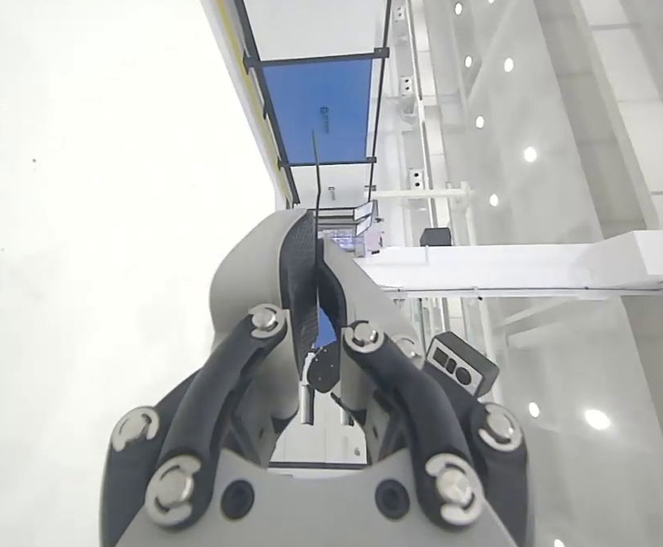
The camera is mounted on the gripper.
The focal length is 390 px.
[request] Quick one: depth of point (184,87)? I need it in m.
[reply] 0.35 m.
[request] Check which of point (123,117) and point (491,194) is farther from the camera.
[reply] Point (491,194).
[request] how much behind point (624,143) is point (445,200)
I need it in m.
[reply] 2.40 m.
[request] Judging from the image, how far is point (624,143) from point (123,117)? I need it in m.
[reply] 4.84 m.
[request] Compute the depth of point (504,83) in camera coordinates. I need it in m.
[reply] 5.32 m.
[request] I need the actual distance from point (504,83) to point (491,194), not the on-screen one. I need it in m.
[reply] 1.67 m.
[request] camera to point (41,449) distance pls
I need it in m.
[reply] 0.20 m.
